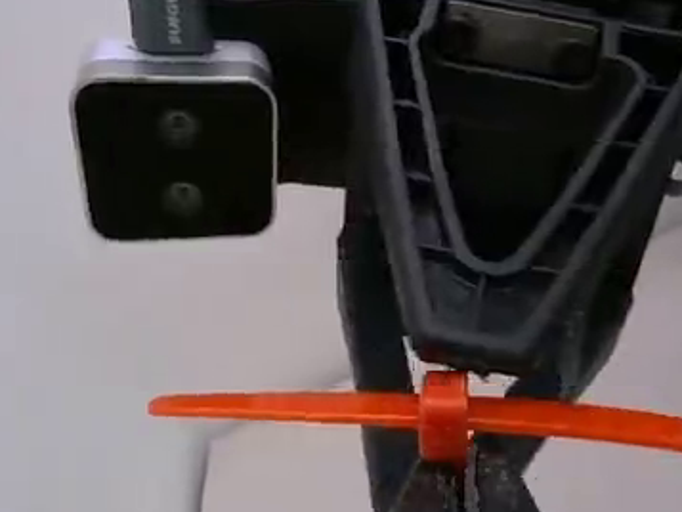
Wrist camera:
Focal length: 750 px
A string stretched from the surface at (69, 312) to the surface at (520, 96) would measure 828 mm.
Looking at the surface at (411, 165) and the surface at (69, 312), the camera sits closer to the surface at (411, 165).
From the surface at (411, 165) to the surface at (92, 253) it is 858 mm.
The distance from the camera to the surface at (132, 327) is 964 mm.
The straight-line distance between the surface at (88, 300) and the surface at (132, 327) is 62 mm.
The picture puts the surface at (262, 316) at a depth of 971 mm.
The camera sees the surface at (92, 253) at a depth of 920 mm.
